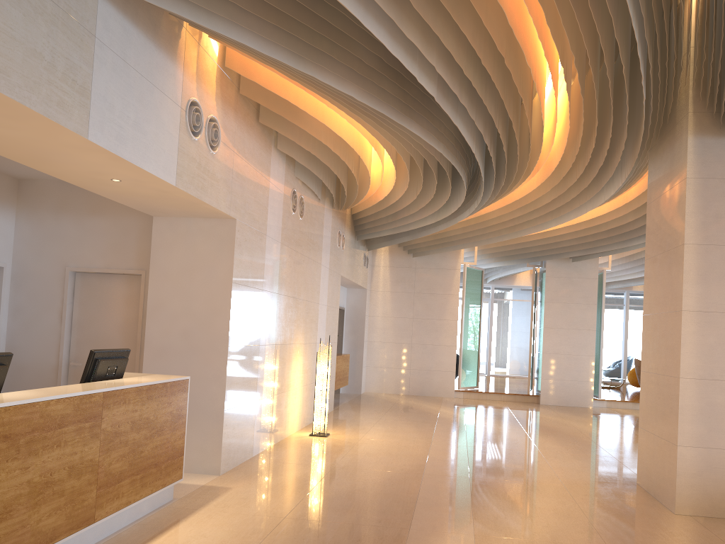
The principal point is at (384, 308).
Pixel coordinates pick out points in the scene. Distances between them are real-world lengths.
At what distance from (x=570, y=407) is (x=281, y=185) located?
32.4 feet

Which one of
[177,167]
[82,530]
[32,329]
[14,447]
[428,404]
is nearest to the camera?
[14,447]

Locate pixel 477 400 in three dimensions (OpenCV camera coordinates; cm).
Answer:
(230, 227, 1546)

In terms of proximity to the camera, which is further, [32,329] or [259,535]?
[32,329]

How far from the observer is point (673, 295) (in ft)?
20.0

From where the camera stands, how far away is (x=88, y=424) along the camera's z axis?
13.1 ft

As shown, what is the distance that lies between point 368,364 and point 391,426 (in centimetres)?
585

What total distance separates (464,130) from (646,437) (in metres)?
3.77

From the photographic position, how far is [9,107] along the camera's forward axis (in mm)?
3322

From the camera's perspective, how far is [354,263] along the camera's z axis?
44.6 feet

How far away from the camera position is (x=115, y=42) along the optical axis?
4091 mm

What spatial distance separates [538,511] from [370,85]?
13.3ft

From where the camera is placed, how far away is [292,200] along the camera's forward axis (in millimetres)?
8443

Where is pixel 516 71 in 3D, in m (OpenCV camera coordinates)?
(1.20, -2.15, 5.69)

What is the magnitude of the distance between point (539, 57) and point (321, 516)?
472 cm

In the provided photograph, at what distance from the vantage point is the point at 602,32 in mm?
4513

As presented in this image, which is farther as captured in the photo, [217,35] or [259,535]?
[217,35]

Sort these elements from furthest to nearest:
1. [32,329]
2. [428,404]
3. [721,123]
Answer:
1. [428,404]
2. [32,329]
3. [721,123]

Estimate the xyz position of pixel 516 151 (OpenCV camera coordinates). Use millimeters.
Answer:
(1777, -2100, 8438)

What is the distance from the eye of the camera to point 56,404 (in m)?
3.66

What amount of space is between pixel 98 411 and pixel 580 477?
5283mm

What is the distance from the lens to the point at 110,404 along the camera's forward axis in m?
4.23

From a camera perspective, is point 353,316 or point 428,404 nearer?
point 428,404
